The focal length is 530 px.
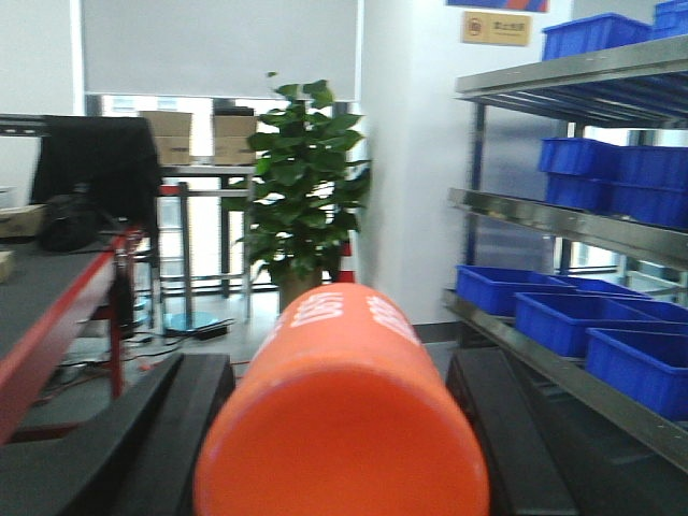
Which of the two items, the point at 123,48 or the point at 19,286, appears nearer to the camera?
the point at 19,286

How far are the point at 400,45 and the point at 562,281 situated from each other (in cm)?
138.1

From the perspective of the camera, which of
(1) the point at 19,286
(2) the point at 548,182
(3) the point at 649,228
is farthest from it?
(2) the point at 548,182

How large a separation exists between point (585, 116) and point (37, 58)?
260.8cm

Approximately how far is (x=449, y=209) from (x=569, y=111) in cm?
67.6

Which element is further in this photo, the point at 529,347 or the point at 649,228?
the point at 529,347

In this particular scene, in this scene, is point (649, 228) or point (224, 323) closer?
point (649, 228)

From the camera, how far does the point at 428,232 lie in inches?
102.59

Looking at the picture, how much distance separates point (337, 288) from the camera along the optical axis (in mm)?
146

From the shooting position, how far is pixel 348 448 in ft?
0.269

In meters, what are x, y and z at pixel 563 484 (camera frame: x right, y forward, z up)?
(0.032, 0.075, -0.035)

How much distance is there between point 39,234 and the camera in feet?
5.358

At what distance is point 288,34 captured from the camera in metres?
2.928

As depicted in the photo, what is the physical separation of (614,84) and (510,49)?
819mm

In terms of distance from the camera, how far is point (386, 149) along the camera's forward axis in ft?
8.967

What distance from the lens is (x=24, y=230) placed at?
170.5cm

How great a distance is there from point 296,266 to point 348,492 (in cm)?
267.8

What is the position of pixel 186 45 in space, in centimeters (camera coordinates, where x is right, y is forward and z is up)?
(-76.3, 280.9, 99.0)

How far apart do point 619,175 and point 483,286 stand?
27.70 inches

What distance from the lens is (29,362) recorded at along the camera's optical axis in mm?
893

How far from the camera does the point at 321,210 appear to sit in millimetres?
2792

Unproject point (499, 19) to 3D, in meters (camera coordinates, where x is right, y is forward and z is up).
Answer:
(0.783, 2.523, 1.009)

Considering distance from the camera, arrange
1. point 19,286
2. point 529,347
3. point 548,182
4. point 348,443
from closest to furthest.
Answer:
point 348,443, point 19,286, point 529,347, point 548,182
